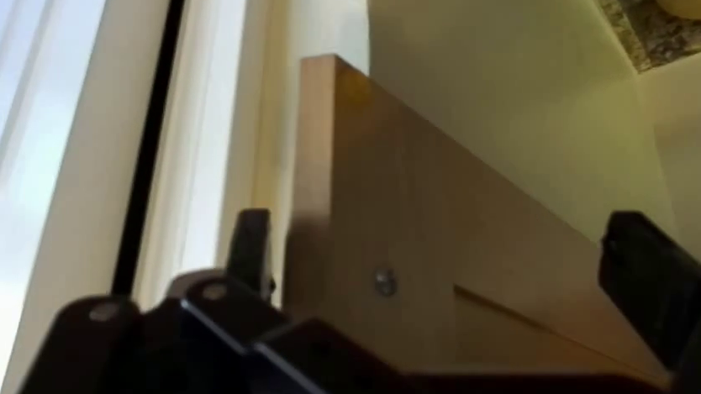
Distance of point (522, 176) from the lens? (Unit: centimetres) 34 cm.
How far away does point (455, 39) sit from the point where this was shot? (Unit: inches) 12 in.
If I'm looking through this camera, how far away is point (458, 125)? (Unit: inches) 11 in.
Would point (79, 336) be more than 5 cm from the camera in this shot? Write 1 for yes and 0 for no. 1
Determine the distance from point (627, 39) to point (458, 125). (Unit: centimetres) 58 cm.
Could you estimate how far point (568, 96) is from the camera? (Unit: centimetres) 49 cm.
